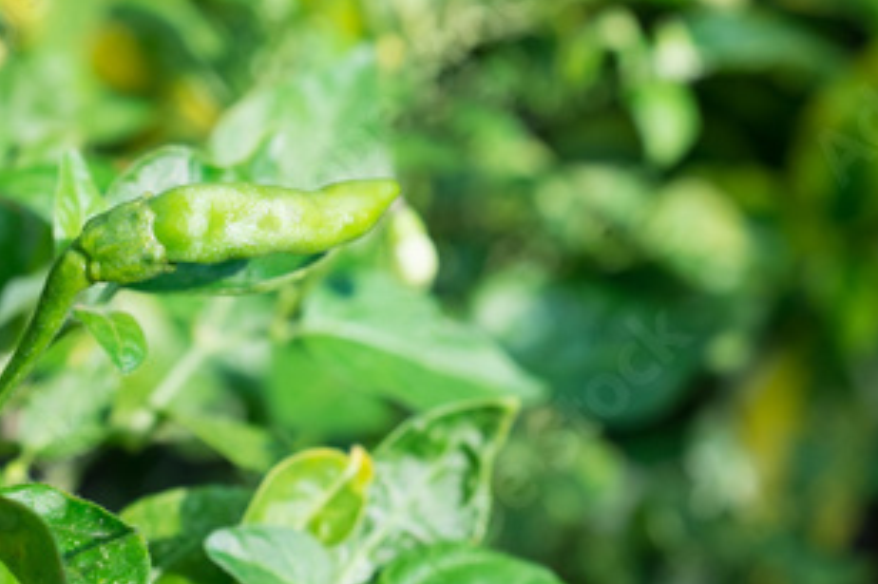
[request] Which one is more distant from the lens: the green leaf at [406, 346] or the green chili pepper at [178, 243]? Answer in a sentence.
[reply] The green leaf is more distant.
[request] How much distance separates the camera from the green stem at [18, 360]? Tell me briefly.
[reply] Roughly 210 millimetres from the viewpoint.
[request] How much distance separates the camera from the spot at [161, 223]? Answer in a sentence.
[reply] The spot at [161, 223] sits about 210 millimetres away.
